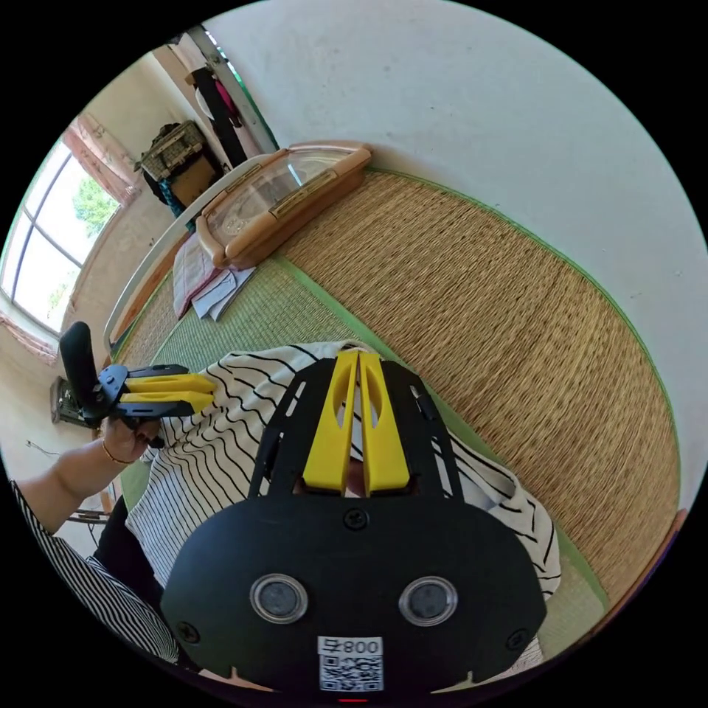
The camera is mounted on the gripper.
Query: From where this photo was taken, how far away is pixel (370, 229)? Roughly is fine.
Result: Estimated at 0.25m.
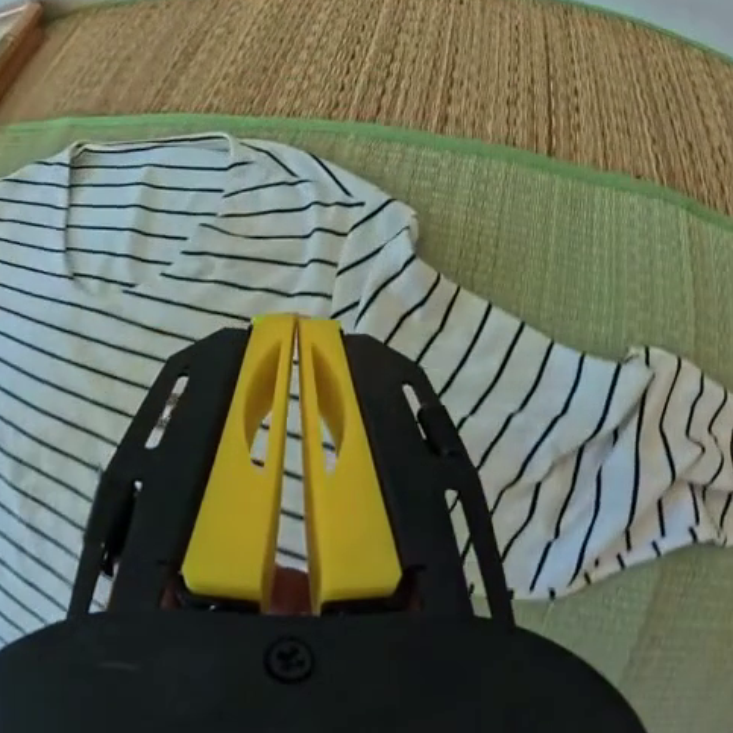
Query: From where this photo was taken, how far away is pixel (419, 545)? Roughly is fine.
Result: Estimated at 0.07m.
